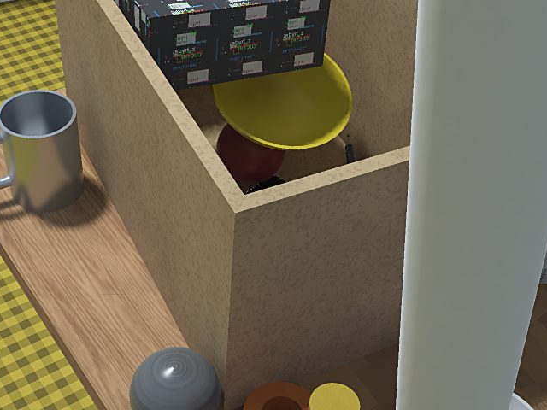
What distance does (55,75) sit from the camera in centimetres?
214.0

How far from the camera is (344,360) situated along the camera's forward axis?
0.71 metres

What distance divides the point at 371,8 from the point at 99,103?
0.845 feet

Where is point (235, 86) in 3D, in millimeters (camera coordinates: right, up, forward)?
(-36, 111, 820)

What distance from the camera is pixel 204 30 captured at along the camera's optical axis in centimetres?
70.3

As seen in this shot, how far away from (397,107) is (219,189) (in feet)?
1.02

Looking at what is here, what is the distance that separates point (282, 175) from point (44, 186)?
22.7cm

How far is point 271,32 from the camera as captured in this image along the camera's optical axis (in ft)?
2.41

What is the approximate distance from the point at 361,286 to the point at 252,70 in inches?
8.69

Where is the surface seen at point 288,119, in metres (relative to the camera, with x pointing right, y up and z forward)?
(0.014, 0.081, 0.819)

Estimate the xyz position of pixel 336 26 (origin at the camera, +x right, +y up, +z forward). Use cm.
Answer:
(6.2, 17.6, 85.4)

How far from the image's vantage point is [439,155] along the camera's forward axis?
0.800 ft

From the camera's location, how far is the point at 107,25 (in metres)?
0.66

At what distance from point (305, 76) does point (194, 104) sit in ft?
0.49

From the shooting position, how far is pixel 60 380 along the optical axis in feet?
5.02

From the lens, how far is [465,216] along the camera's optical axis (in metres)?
0.25

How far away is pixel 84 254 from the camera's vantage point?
777 millimetres
